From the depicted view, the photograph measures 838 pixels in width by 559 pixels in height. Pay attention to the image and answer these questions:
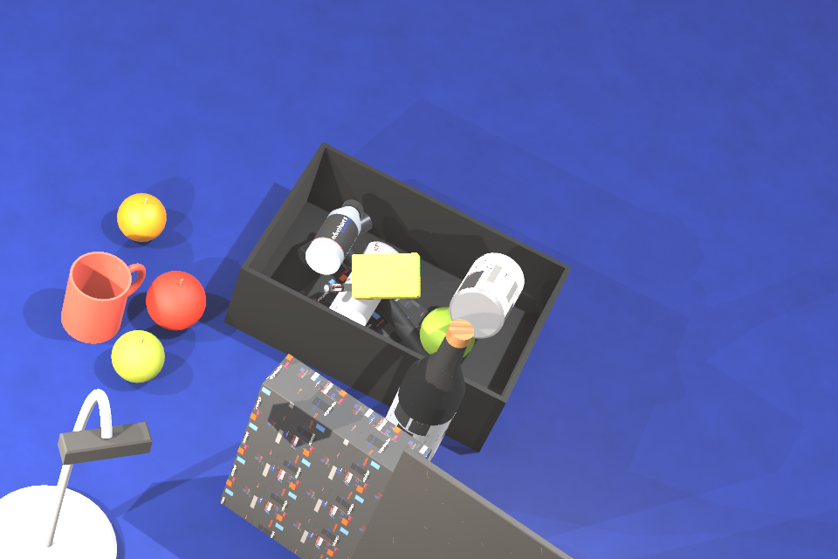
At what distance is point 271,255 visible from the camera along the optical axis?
2.638m

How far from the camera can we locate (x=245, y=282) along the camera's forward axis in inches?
97.59

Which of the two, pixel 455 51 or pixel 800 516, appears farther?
pixel 455 51

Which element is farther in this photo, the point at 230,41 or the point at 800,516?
the point at 230,41

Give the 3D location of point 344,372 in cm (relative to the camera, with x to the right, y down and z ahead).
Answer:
(-9.8, 12.2, 252.9)

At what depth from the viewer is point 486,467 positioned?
8.284 ft

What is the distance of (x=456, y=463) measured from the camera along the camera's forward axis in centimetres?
251.7

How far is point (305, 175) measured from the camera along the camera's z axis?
2.586 metres

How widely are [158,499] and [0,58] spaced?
2.421 ft

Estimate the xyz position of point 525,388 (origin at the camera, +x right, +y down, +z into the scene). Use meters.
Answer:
(0.146, 0.148, 2.621)

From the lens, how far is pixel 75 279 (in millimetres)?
2469

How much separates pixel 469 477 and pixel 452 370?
0.254 meters

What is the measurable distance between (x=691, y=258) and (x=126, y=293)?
0.883 meters

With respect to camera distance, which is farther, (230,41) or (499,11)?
(499,11)

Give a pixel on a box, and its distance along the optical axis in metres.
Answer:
(312,464), 2.230 metres

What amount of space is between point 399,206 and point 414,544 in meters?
0.699

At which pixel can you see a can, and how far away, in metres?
[488,293], 2.463 metres

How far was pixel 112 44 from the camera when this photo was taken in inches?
110.18

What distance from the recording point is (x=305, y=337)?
251.0 centimetres
